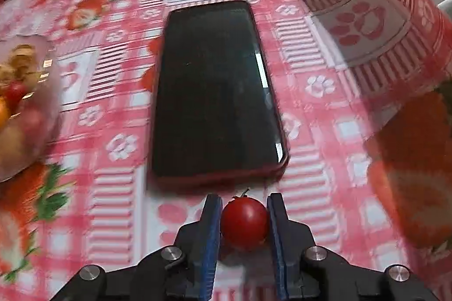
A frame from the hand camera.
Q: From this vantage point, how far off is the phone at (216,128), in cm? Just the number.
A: 14.3
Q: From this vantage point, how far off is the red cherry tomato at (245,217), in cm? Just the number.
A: 10.6
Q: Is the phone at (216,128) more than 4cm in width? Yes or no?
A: Yes.
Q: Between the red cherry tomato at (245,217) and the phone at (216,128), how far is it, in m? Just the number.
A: 0.054
